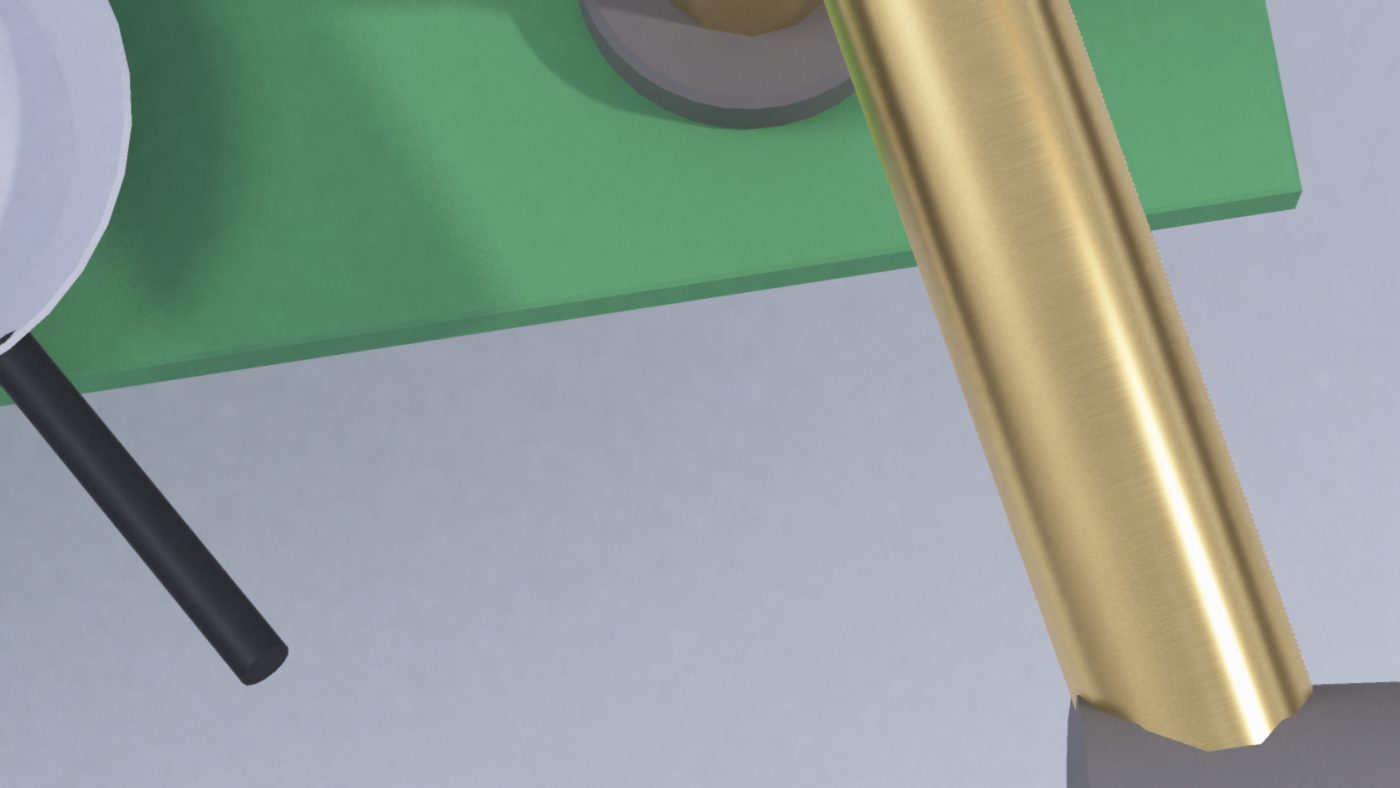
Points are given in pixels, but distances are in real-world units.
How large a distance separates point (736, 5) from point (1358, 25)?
0.959 metres

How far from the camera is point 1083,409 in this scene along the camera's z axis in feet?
5.862

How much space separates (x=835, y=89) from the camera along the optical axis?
2.070 meters

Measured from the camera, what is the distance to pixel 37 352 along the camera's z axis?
6.649 ft

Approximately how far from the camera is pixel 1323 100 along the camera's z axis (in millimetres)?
2911

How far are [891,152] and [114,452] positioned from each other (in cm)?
36.5

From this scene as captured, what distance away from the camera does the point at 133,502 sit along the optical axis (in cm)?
199.4

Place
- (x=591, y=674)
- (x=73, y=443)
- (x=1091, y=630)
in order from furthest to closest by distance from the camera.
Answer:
(x=591, y=674)
(x=73, y=443)
(x=1091, y=630)

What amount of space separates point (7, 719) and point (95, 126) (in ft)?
2.676

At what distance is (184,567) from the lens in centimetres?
198.2

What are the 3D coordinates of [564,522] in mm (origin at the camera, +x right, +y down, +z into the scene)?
(-74, 70, 2851)

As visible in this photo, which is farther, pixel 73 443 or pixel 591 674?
pixel 591 674

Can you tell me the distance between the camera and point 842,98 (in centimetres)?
208.9

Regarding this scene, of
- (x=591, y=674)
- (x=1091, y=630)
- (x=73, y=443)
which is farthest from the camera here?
(x=591, y=674)

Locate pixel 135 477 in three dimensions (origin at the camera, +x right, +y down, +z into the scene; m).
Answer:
(-0.216, 0.032, 2.000)

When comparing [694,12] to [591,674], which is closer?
[694,12]

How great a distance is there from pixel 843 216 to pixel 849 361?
79.0 cm

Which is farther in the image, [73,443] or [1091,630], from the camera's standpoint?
[73,443]

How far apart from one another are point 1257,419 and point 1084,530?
3.577 feet

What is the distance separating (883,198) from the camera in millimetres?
2087

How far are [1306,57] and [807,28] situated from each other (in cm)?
90.0

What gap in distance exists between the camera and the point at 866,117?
182.3cm

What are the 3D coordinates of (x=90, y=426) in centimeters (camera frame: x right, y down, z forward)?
(-23.4, 1.3, 201.0)
